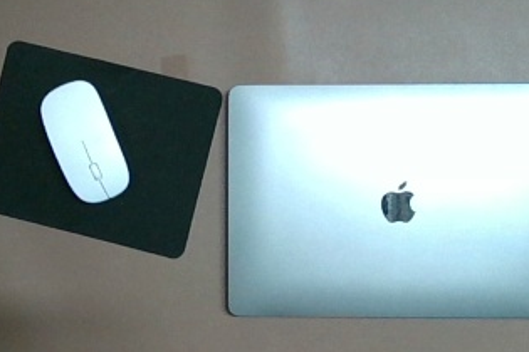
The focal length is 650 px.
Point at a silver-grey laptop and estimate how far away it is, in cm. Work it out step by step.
Location: (385, 201)
Edges: (398, 86), (398, 315)
Size in the image = 315 - 86 = 229 px
True size ≈ 20.7 cm
Distance = focal length · true size / size in the image = 650 · 20.7 / 229 = 58.8 cm
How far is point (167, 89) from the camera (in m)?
0.60
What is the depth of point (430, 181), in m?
0.58
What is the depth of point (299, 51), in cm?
58.9
